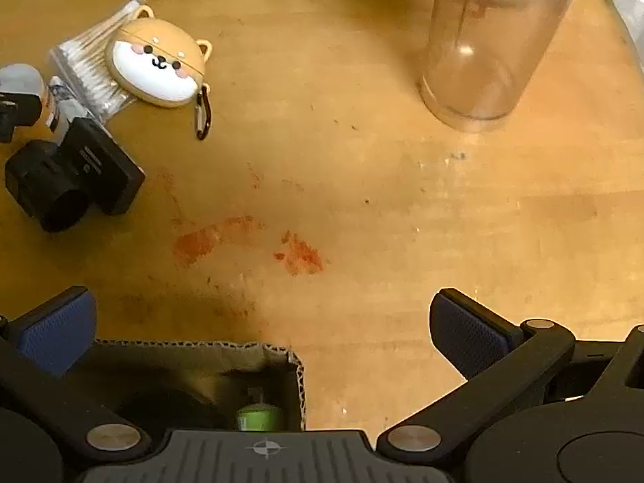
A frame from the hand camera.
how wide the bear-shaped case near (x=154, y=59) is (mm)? 68 mm, roughly.
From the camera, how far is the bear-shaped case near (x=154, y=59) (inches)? About 12.6 in from the camera.
